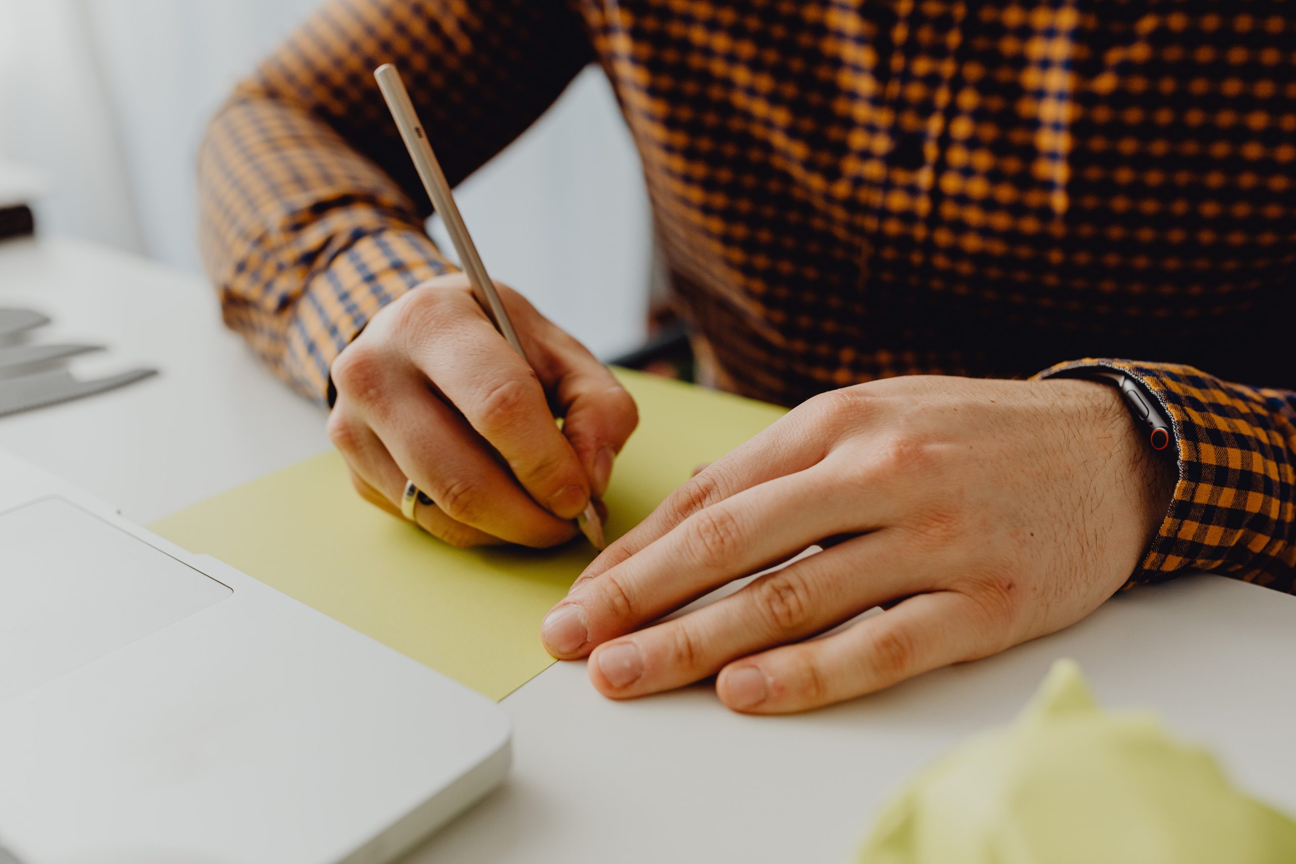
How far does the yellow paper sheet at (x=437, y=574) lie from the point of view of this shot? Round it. 0.36 m
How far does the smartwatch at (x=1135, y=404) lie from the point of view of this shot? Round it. 0.37 m
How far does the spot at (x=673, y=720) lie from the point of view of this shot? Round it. 0.30 m
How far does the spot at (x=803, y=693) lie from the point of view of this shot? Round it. 0.30 m
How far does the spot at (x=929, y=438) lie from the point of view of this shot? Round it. 0.34 m
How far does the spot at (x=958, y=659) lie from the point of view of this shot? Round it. 0.32 m
